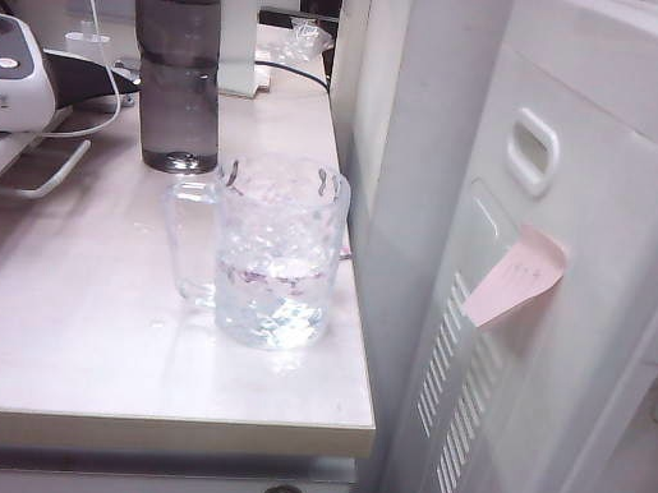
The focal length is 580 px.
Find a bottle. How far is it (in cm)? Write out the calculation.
Location: (176, 31)
Endpoints: (141, 86), (216, 86)
Size in pixels = 216 - 141 = 75 px
Actual size ≈ 6.5 cm
Depth = focal length × actual size / size in pixels = 580 × 6.5 / 75 = 50.3 cm
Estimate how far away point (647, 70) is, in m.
0.28
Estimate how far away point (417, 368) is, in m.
0.65
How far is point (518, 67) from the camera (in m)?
0.43
